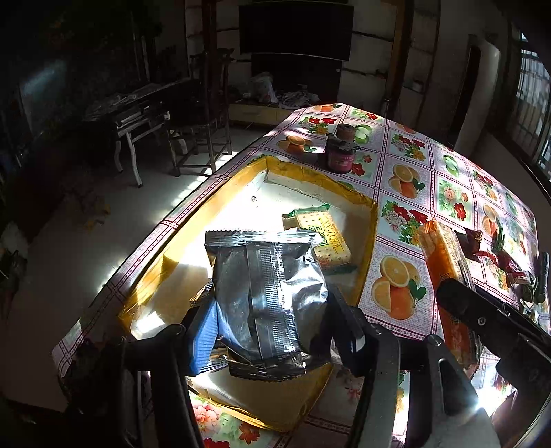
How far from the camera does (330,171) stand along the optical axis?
381mm

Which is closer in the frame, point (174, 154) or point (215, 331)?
point (215, 331)

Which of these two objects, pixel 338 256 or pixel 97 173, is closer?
pixel 338 256

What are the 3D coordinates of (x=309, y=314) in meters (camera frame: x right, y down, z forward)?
(0.018, 0.042, 0.103)

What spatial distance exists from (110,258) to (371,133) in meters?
1.549

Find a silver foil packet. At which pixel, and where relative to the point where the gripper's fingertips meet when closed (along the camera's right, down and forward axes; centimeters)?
[265,293], offset (-0.4, -0.4, -2.7)

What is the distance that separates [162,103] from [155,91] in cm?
12.0

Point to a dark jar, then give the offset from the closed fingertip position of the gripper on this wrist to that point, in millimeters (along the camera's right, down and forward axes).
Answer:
[341, 155], offset (119, -172, 217)

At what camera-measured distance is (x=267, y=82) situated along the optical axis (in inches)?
72.76

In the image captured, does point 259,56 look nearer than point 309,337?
No

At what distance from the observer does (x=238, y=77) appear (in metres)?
2.146

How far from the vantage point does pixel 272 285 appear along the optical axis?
4.15 inches

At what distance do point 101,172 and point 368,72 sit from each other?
311.5 centimetres

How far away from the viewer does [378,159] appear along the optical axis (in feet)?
1.308

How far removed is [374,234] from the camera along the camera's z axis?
0.232m

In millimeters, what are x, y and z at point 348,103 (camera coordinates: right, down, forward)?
(824, -1439, 1955)

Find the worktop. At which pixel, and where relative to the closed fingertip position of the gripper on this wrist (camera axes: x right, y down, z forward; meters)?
(406, 162), offset (0.292, -0.189, 0.253)

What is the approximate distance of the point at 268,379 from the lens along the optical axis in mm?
90

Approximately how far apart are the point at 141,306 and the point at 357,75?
250.2 cm

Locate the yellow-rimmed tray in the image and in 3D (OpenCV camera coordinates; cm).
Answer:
(370, 241), at (11.4, 1.1, 23.3)

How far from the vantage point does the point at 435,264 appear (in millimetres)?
110
